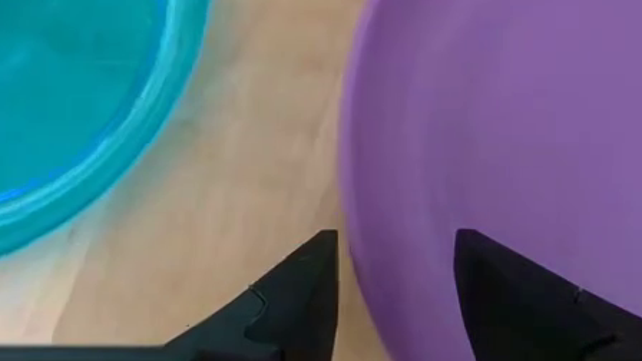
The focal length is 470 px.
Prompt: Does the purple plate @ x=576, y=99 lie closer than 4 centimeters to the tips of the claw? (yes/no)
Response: No.

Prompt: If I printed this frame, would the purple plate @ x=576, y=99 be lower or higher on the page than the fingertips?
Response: Higher.

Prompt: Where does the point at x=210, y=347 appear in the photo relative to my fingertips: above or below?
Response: Below.

